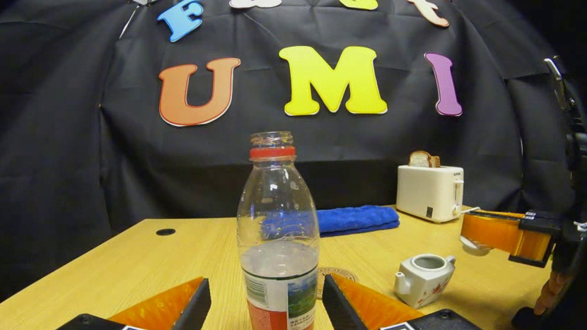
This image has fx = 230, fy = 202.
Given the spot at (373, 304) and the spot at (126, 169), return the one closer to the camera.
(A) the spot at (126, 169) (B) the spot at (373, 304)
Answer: B
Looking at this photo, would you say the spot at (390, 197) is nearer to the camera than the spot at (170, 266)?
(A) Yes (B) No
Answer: B
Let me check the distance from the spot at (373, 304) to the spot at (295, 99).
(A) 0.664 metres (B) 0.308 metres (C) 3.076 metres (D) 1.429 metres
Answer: A
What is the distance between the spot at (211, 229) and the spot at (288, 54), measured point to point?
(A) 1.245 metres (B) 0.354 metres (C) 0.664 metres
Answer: C
